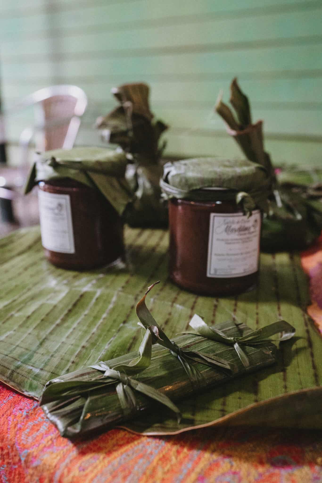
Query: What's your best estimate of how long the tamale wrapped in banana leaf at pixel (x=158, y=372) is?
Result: It's 167 mm long.
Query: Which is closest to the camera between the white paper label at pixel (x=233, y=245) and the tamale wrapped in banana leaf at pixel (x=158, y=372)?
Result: The tamale wrapped in banana leaf is closer.
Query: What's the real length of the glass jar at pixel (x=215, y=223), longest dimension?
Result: It measures roughly 112 mm.
